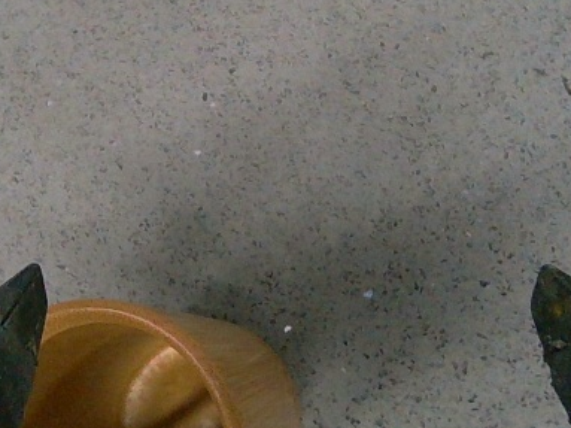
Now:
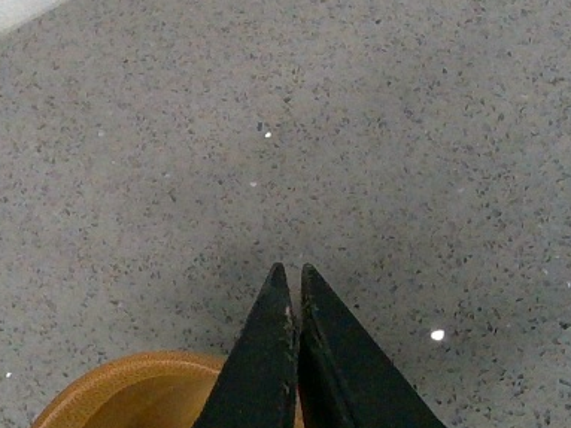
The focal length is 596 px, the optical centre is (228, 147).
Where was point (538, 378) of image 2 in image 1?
[458, 332]
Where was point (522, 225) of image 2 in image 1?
[449, 191]
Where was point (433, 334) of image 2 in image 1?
[363, 294]
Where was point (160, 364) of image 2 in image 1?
[85, 312]
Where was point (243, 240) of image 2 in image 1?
[187, 206]
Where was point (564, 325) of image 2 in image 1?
[483, 284]
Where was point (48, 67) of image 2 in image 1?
out of view
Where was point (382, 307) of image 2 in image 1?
[317, 269]
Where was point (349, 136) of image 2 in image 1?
[290, 106]
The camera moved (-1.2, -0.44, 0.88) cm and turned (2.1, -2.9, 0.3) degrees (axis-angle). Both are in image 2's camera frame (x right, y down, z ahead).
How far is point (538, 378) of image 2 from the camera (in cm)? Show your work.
Match in image 1: (458, 332)
Lens distortion: small
With the camera's turn undone = (458, 332) rotated by (-2.1, 2.9, -0.3) degrees = (498, 359)
Shift in x = 498 - 538 = -40 px
Pixels from centre = 498 - 228 = 270 px
Depth = (focal length * move right - pixels from centre * move ahead) / shift = (596 * (-1.2) - 270 * 0.88) / (-40) = (-715.2 - 237.6) / (-40) = -952.8 / (-40) = 23.8 cm
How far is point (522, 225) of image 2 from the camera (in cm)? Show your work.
Match in image 1: (449, 191)
Lens distortion: small
With the camera's turn undone = (449, 191) rotated by (-2.1, 2.9, -0.3) degrees = (485, 213)
Shift in x = 485 - 522 = -37 px
Pixels from centre = 485 - 228 = 257 px
Depth = (focal length * move right - pixels from centre * move ahead) / shift = (596 * (-1.2) - 257 * 0.88) / (-37) = (-715.2 - 226.16) / (-37) = -941.36 / (-37) = 25.4 cm
